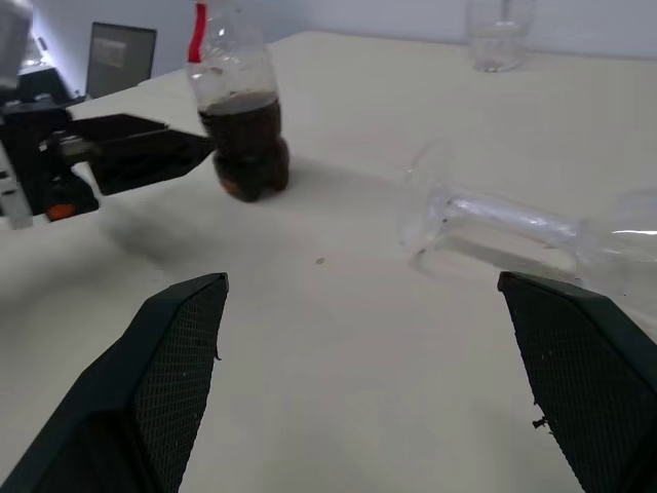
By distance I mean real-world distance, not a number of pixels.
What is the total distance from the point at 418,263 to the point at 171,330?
7.32 inches

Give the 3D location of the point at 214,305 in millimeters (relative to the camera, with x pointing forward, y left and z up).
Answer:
(92, 25, -14)

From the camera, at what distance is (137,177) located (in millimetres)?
248

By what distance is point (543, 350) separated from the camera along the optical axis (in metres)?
0.084

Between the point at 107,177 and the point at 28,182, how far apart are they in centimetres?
3.9

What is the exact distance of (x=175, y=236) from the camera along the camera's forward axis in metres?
0.287

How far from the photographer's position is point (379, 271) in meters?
0.235

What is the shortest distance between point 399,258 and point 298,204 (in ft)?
0.324

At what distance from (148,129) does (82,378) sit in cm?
21.7

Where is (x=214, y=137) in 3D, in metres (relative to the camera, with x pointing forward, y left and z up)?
(0.285, 0.077, 0.077)

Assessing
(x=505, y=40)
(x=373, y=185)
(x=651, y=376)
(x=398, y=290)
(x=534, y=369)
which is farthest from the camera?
(x=505, y=40)

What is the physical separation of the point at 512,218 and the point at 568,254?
37 millimetres

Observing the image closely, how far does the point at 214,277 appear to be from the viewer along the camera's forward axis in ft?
0.320

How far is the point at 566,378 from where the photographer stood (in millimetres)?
75

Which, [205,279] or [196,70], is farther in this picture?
[196,70]

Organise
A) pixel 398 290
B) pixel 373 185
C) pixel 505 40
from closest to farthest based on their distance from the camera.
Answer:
1. pixel 398 290
2. pixel 373 185
3. pixel 505 40

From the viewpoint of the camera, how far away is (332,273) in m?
0.238

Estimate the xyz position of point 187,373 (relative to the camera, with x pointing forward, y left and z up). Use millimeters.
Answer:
(75, 25, -24)

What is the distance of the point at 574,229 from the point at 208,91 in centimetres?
24.3

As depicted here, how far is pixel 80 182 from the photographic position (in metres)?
0.232

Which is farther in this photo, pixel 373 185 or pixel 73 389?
pixel 373 185

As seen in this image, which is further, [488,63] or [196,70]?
[488,63]

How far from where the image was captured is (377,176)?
326mm
